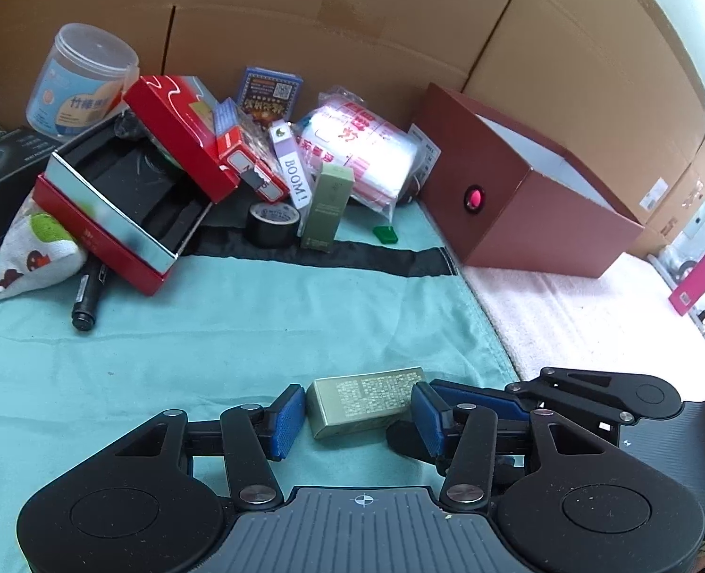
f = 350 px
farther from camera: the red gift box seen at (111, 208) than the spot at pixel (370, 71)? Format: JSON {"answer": false}
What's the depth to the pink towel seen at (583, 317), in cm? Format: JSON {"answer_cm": 32.3}
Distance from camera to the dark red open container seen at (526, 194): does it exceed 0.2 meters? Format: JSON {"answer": true}
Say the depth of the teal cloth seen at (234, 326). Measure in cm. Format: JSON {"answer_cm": 18.8}
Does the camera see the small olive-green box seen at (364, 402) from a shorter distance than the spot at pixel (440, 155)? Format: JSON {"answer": true}
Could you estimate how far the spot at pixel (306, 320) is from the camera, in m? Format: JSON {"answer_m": 0.209}
